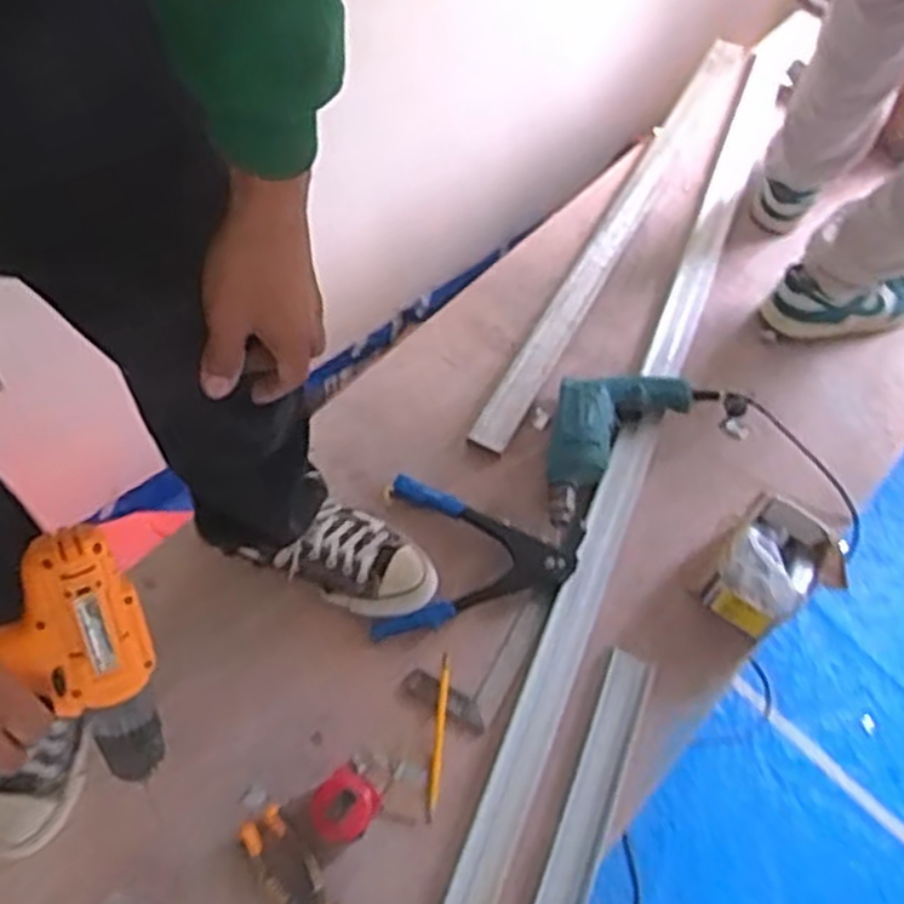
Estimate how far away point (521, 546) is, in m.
1.060
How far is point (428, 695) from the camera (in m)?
1.004
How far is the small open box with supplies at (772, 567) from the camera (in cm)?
106.5
